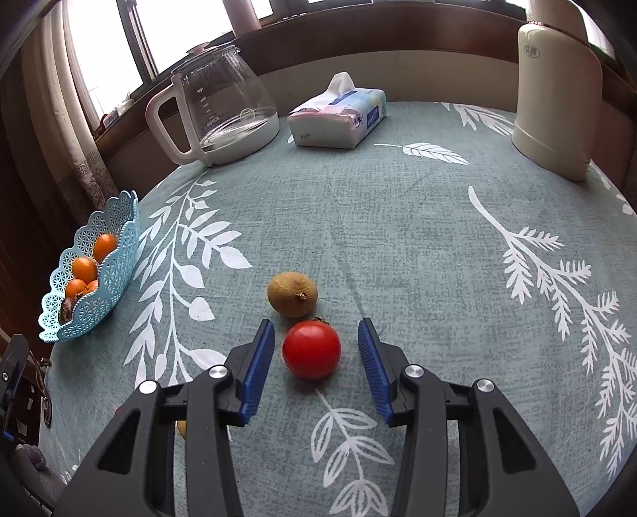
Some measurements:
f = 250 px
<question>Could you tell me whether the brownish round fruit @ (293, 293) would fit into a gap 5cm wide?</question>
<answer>yep</answer>
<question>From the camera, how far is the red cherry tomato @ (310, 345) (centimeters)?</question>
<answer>10.9cm</answer>
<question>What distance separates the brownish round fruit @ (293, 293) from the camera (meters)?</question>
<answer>0.133m</answer>
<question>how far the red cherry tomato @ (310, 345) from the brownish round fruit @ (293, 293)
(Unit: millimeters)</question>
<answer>34mm</answer>
